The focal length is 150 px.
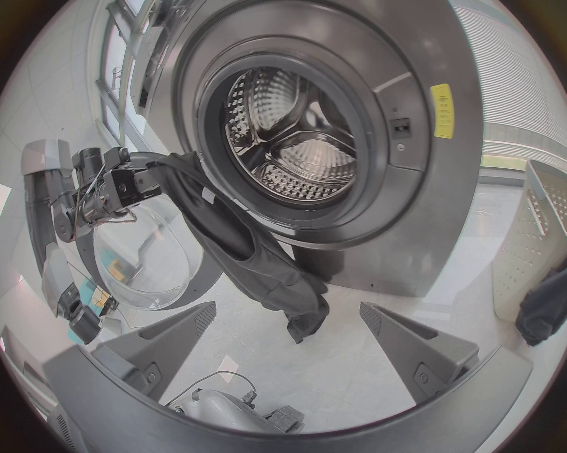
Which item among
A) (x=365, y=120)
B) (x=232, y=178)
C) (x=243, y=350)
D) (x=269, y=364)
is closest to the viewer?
(x=365, y=120)

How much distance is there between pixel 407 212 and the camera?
18.5 centimetres

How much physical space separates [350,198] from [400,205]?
0.242 feet

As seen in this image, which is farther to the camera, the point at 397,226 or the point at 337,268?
the point at 337,268

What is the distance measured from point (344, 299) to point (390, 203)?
0.390 meters

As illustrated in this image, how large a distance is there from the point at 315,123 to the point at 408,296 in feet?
1.935

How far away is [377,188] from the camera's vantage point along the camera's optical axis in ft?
0.621

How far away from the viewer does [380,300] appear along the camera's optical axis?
0.403 meters

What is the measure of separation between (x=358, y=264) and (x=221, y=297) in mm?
699

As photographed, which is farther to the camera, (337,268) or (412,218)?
(337,268)

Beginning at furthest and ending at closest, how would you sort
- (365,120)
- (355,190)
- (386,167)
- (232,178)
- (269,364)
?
(269,364) → (232,178) → (355,190) → (386,167) → (365,120)

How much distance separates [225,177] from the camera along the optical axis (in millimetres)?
338

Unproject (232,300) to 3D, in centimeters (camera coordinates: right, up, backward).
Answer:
(-25.0, -36.3, -67.6)

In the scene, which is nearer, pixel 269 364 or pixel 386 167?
pixel 386 167

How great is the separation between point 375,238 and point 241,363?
0.614 metres

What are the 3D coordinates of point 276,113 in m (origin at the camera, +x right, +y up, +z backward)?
(-0.026, 0.374, -0.440)

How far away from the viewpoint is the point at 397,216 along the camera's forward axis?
19.9 centimetres

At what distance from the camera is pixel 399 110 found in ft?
0.355

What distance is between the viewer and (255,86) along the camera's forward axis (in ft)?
1.248

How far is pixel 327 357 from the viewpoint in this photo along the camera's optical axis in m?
0.358

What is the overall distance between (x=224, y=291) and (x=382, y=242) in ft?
2.507

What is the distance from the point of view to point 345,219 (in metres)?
0.259

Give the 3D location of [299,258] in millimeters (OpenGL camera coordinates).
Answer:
(46, -98, -461)
